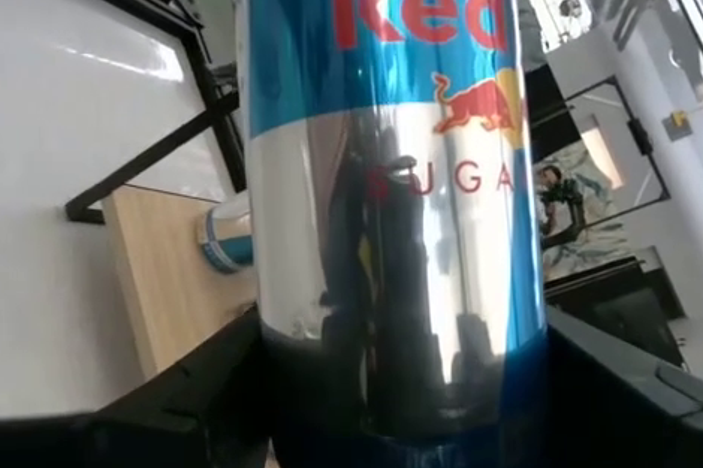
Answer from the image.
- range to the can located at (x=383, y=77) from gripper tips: 5.8 cm
